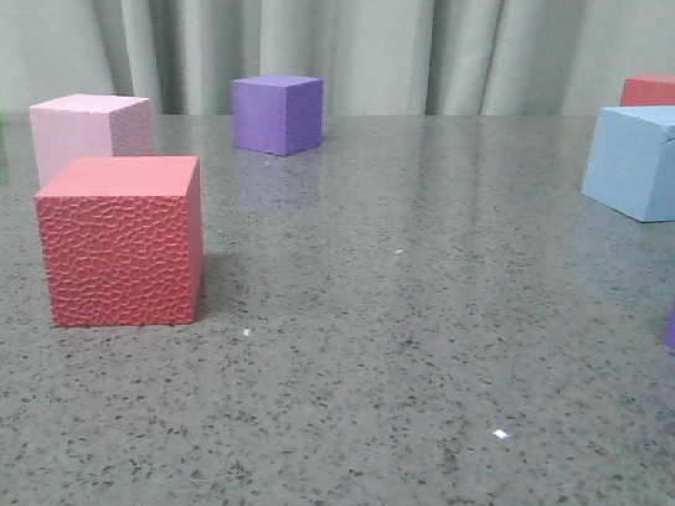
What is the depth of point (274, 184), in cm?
54.4
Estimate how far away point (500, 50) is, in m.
0.677
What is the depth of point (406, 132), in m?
0.698
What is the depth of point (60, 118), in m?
0.416
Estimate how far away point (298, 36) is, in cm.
68.0
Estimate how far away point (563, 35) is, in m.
0.701
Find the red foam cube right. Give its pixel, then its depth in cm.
(637, 91), 54.5 cm
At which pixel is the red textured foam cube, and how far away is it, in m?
(123, 236), 0.249 m
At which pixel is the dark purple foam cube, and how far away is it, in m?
(282, 115), 0.518 m
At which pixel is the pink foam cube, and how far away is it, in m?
(82, 125), 0.409 m
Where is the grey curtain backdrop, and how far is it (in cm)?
(380, 41), 67.6 cm
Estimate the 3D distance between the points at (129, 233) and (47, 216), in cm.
3.3
